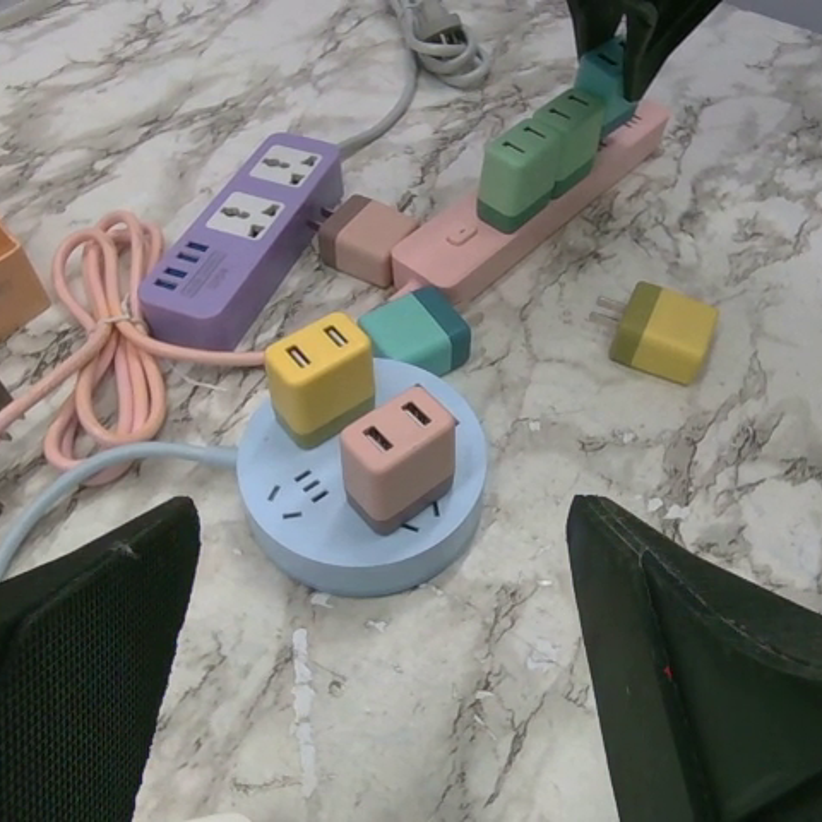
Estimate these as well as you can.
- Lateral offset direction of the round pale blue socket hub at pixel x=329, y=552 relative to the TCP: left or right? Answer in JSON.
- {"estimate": "left"}
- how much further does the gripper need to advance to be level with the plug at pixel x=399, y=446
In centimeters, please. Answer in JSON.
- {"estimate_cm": 8.3}
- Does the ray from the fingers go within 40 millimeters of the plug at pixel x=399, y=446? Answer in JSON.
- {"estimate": false}
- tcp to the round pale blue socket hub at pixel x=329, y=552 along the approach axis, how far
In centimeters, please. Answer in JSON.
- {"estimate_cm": 6.7}
